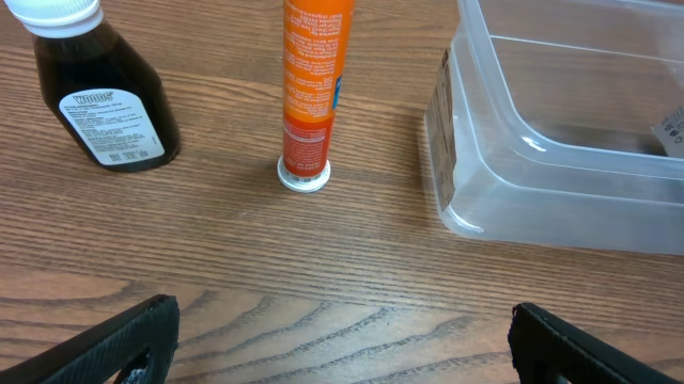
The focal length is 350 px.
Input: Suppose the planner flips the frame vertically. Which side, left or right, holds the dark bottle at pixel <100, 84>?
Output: Left
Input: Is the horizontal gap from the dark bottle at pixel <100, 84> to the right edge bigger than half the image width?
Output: Yes
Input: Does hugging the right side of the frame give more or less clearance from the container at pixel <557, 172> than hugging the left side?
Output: Less
